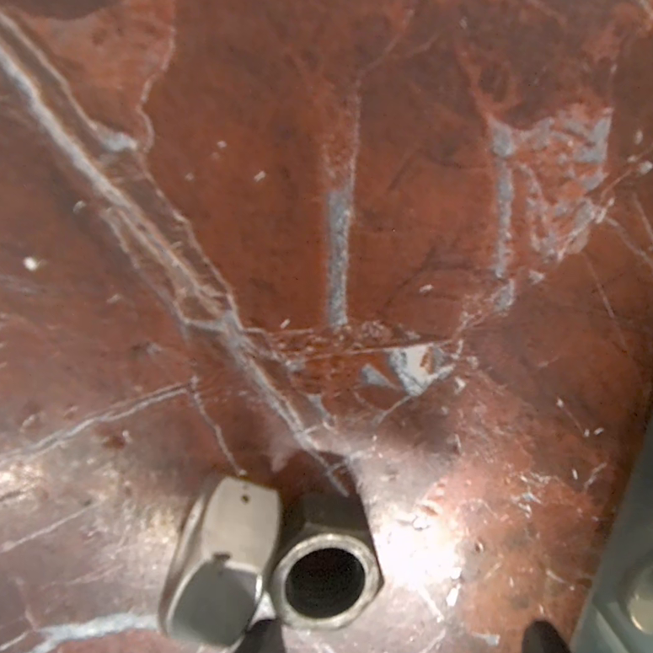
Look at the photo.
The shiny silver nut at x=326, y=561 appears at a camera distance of four inches.
